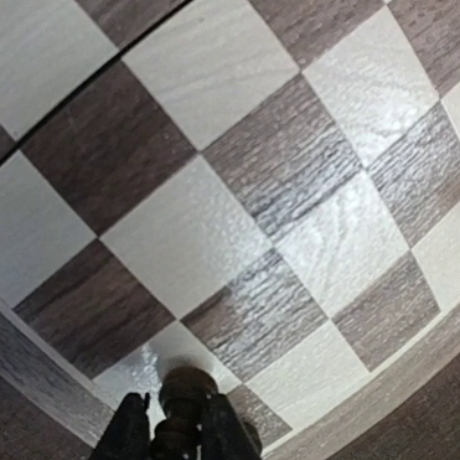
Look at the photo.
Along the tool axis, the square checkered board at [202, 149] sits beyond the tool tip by 27 millimetres.
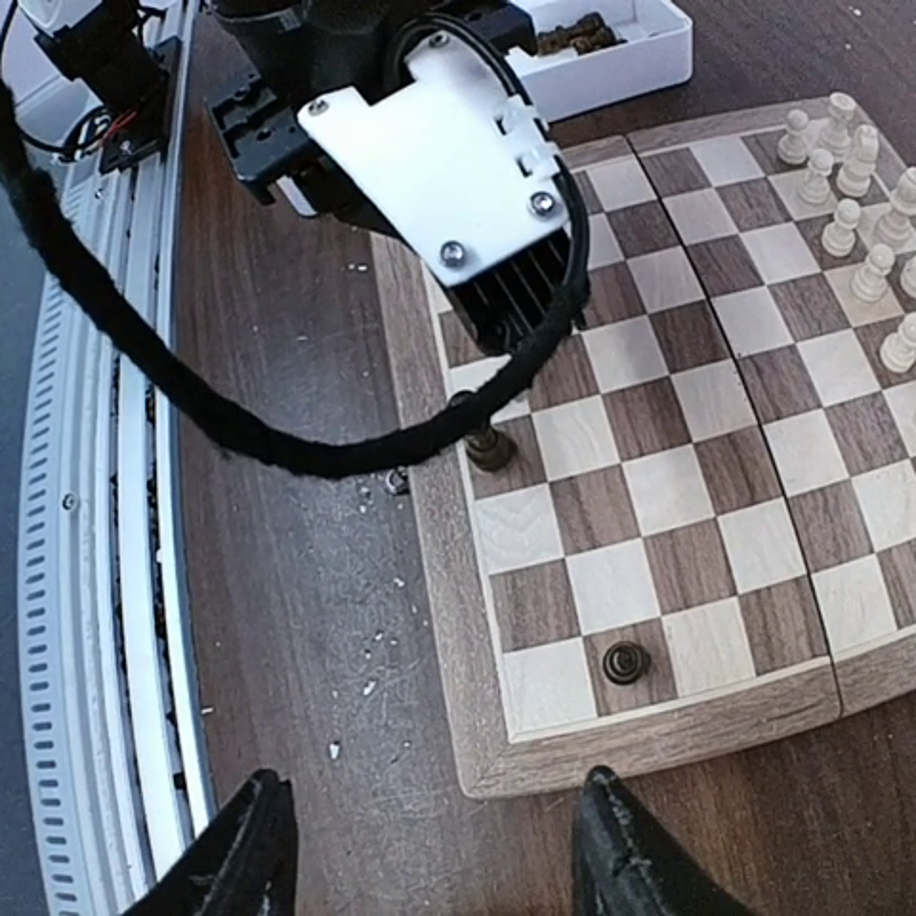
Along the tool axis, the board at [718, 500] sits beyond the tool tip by 137 millimetres.
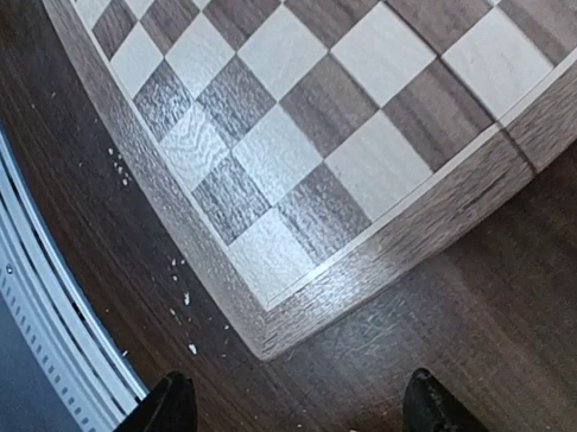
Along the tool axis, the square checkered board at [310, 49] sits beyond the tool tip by 98 millimetres.
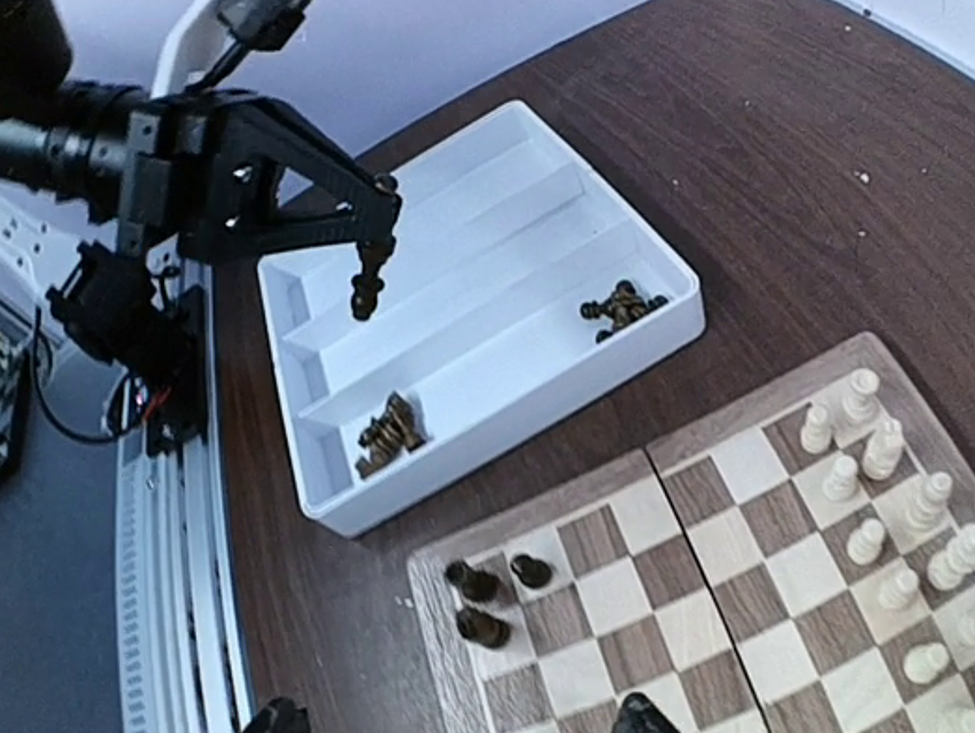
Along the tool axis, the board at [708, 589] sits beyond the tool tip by 143 millimetres.
